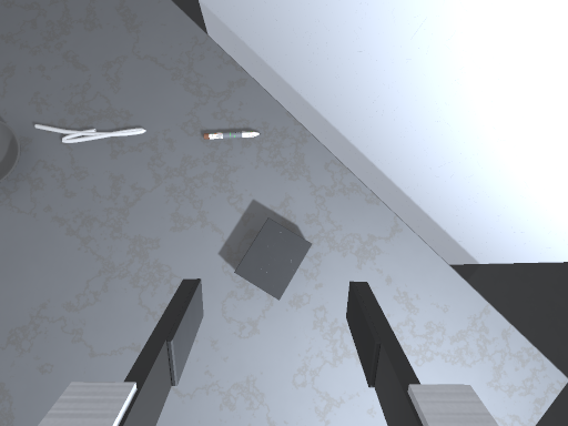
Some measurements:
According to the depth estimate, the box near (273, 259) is forty-three centimetres from the camera.
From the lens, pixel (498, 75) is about forty-eight centimetres away.
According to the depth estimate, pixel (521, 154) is fifty-five centimetres from the camera.
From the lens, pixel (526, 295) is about one hundred thirty-two centimetres away.
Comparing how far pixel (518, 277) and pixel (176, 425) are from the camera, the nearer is pixel (176, 425).
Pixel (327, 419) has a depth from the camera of forty-three centimetres.
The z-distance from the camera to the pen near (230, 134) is forty-nine centimetres.
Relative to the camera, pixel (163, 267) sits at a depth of forty-six centimetres.
